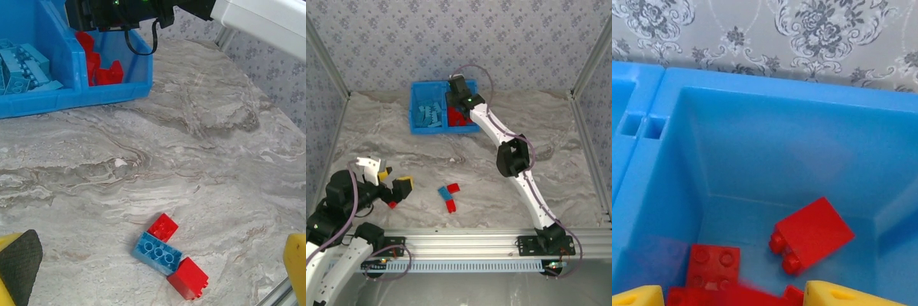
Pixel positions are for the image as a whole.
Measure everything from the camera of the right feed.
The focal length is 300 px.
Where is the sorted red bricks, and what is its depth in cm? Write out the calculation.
Pixel: (812, 232)
Edge pixels: (779, 253), (840, 216)
Apparent size = sqrt((840 - 779)^2 + (253 - 216)^2) = 71 px
Actual size: about 4.7 cm
Distance = focal length * actual size / apparent size = 300 * 4.7 / 71 = 19.9 cm
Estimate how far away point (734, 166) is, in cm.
18.8
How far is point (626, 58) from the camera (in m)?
0.24
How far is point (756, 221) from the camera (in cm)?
21.7
